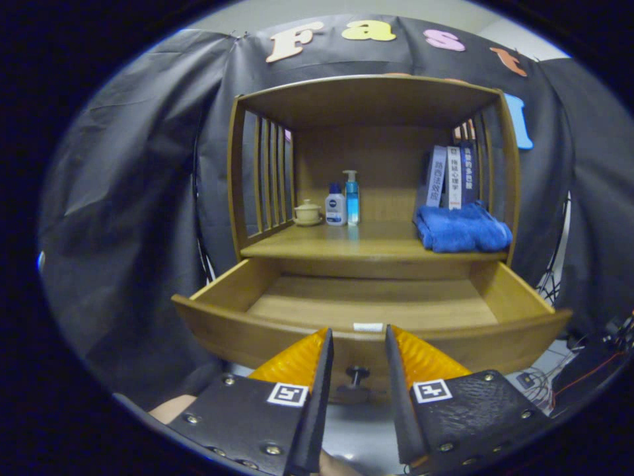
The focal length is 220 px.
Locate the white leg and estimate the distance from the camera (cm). White leg not found.
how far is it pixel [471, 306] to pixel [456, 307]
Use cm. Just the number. 3.5
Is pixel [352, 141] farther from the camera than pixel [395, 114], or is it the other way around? pixel [352, 141]
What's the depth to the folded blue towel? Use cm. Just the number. 31.2
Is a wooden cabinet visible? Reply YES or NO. YES.
